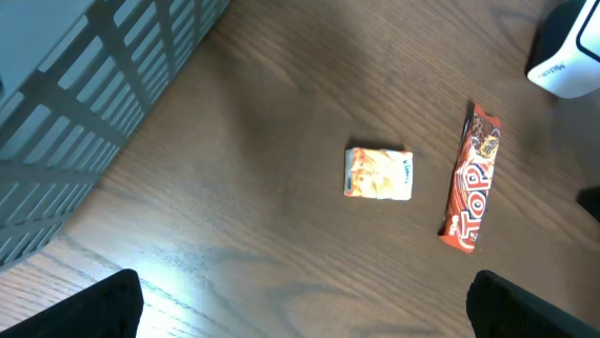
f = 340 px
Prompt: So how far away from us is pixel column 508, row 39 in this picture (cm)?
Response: about 47.4 cm

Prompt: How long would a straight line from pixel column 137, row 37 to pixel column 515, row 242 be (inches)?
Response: about 19.1 in

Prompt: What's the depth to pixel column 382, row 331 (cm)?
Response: about 38.7 cm

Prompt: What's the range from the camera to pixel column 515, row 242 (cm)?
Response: about 44.4 cm

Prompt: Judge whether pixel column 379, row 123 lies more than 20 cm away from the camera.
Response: yes

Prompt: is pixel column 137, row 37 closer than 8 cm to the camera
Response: no

